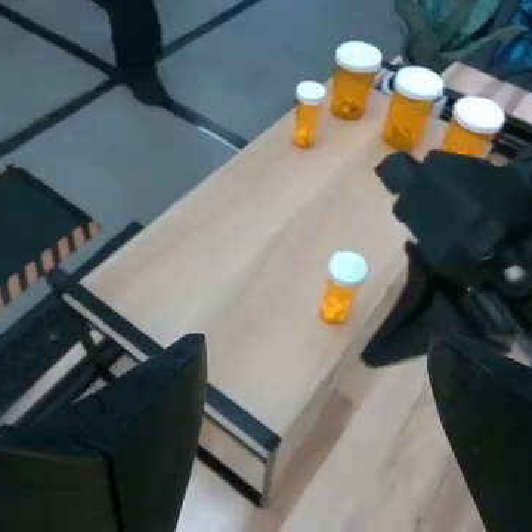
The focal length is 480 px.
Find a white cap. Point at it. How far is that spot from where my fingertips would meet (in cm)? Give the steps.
Where the fingertips would meet: pixel (318, 354), depth ≈ 11.0 cm
White cap: pixel (359, 56), depth ≈ 47.0 cm
Forward = object depth - fingertip depth = 47.0 - 11.0 = 36.0 cm
Right of the fingertips ≈ 7.5 cm
Down from the fingertips ≈ -23.0 cm
Total distance = √(forward² + right² + down²) = √(36.0² + 7.5² + (-23.0)²) = 43.4 cm
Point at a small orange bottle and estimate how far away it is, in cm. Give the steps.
Pixel: (309, 89)
Edges: (307, 147), (311, 82)
Apparent span = √((311 - 307)² + (147 - 82)²) = 65 px
Physical span ≈ 6.3 cm
Depth = focal length · physical span / apparent span = 480 · 6.3 / 65 = 46.5 cm
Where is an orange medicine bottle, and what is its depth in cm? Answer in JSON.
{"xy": [346, 265], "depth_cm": 32.7}
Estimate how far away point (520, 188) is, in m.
0.202
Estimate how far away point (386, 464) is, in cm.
45.0
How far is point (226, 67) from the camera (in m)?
2.253
